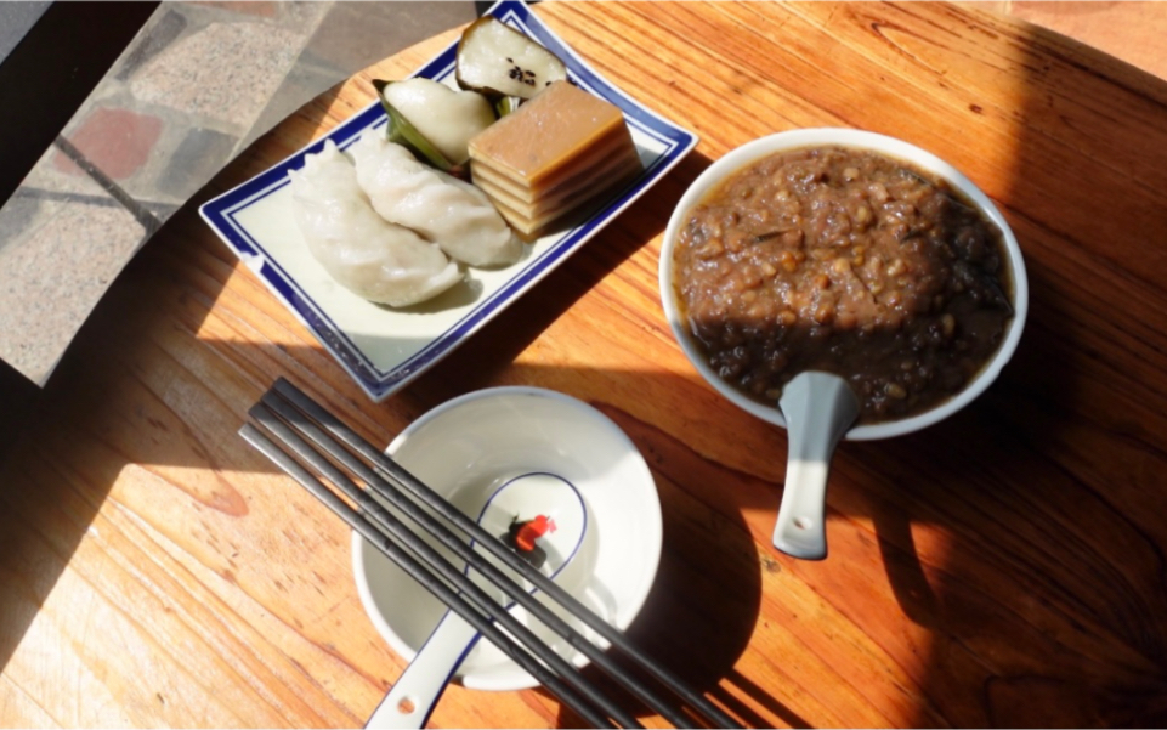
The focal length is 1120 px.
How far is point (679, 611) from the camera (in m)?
0.404
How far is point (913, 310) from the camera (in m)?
0.406
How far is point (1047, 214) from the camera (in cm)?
45.5
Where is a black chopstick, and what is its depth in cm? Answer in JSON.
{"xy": [505, 556], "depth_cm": 34.9}
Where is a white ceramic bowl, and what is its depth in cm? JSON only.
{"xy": [889, 150], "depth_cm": 43.9}
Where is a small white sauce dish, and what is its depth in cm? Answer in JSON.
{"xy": [488, 463], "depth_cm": 43.3}
